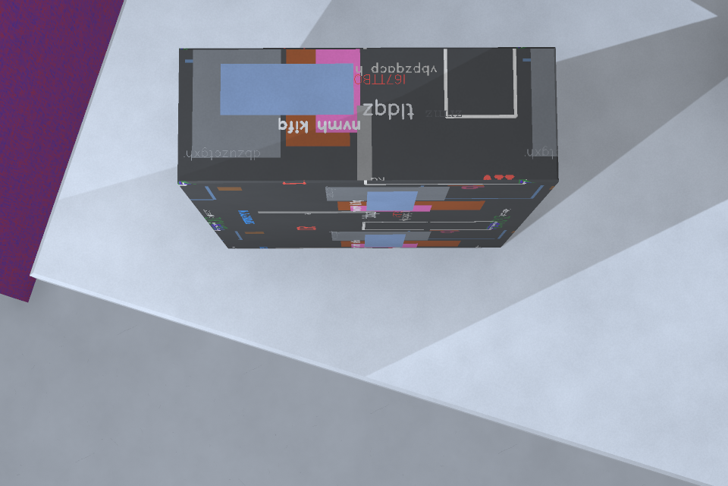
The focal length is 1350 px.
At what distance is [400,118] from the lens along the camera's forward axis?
20.72 inches

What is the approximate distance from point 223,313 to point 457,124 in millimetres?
247

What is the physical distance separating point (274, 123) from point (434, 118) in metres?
0.063

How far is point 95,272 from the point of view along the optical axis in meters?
0.732

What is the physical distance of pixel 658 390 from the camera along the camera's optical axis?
726mm

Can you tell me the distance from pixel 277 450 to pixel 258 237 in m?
0.924

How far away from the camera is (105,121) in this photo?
2.435 ft

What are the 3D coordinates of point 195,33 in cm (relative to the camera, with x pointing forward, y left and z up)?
(74.9, 9.4, 11.7)

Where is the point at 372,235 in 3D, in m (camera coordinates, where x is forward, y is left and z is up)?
(0.679, -0.004, 0.004)

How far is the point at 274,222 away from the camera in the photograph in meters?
0.631

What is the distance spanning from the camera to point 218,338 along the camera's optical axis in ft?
5.218

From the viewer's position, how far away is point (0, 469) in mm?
1570

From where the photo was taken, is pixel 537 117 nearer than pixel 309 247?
Yes

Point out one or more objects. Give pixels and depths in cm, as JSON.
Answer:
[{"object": "box", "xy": [367, 144], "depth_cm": 52.5}]

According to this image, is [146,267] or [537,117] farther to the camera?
[146,267]

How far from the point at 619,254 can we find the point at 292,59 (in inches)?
10.90

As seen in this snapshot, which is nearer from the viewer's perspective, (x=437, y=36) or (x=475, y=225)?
(x=475, y=225)

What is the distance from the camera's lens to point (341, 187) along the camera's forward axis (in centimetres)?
53.6
